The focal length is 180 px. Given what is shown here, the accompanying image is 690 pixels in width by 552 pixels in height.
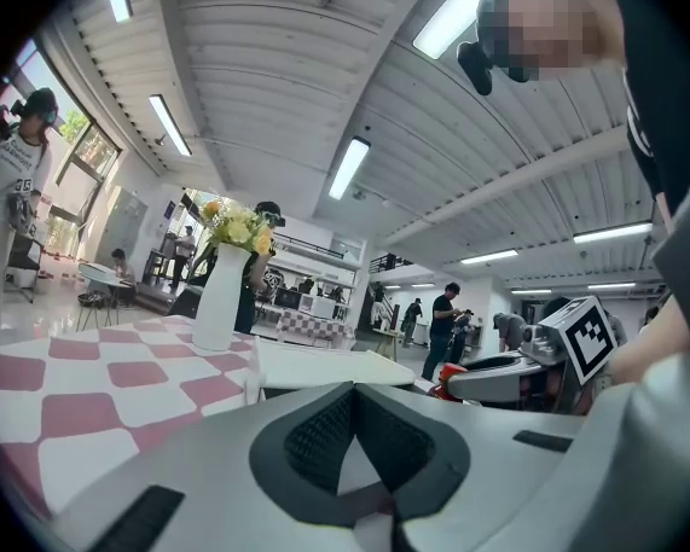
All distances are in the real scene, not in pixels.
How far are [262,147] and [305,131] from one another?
2.759 ft

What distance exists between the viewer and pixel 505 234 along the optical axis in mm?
2678

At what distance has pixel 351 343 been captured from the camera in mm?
2112

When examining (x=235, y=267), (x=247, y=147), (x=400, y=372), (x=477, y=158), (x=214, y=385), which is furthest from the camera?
(x=247, y=147)

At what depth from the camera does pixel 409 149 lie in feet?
6.227

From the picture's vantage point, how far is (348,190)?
9.905ft

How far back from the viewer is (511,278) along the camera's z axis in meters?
4.246

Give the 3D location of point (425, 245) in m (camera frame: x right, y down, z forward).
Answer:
(1.983, -0.766, 4.228)

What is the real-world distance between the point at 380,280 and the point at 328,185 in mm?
3056

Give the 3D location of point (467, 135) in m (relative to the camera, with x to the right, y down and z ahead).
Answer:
(1.246, -1.510, 1.431)

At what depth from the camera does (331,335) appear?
2.057 meters

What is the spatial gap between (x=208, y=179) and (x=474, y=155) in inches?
182.41

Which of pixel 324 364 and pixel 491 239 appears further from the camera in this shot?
pixel 491 239

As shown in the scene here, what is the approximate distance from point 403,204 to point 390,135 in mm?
1363

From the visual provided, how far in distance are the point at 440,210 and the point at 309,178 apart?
2247 millimetres

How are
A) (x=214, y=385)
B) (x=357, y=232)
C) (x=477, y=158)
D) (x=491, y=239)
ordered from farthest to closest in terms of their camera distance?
1. (x=357, y=232)
2. (x=491, y=239)
3. (x=477, y=158)
4. (x=214, y=385)

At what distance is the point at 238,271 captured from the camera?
0.402 m

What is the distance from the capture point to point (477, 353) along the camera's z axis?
401.2 cm

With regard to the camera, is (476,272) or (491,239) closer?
(491,239)

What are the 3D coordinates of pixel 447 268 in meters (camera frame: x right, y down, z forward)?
(2.872, -0.232, 4.675)

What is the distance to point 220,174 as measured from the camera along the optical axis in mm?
2919

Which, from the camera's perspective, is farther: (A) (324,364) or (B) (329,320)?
(B) (329,320)

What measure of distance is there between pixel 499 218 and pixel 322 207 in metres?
3.350
